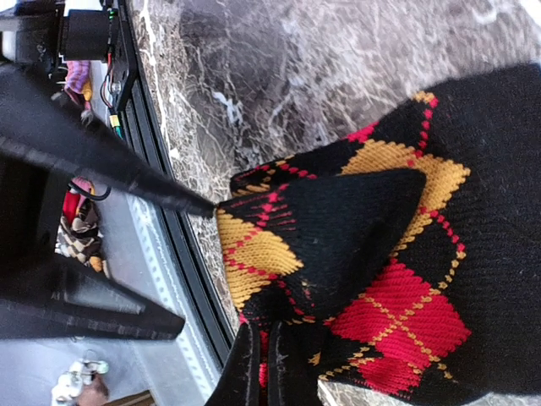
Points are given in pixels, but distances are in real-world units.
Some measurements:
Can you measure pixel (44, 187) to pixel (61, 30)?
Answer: Roughly 24.8 centimeters
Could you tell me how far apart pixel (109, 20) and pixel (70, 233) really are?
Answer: Roughly 40.9 centimeters
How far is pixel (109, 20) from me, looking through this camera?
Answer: Roughly 24.9 centimeters
